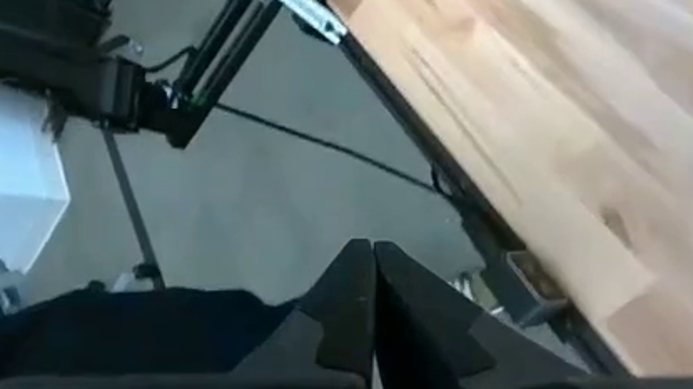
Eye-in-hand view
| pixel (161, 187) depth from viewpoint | 2052 millimeters |
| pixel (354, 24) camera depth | 544 millimeters |
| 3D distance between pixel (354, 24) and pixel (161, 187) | 1677 millimeters |
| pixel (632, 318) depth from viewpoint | 363 millimeters |
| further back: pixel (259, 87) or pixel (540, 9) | pixel (259, 87) |
